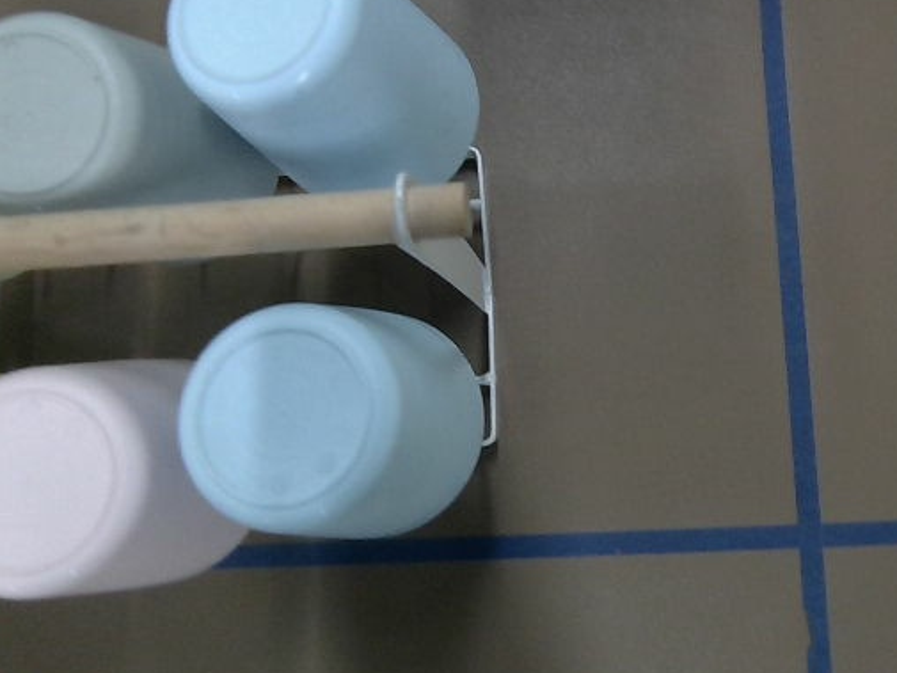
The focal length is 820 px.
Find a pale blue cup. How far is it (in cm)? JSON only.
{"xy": [333, 418], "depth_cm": 20.4}
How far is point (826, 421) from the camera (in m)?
0.352
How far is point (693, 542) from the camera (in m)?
0.347
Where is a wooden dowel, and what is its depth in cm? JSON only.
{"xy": [336, 219], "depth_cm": 20.2}
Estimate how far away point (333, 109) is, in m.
0.221
